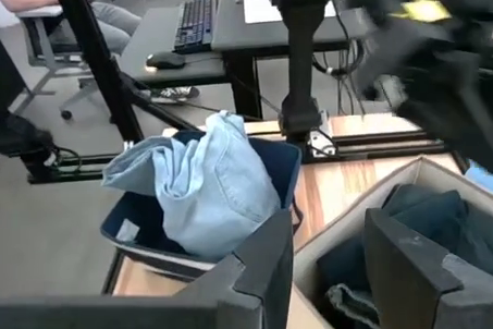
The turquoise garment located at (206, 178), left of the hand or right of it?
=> Left
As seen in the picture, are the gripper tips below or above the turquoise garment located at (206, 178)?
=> Below
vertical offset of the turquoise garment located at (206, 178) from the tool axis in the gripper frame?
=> Down: 14.7 cm
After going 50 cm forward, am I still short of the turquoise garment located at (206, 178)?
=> No
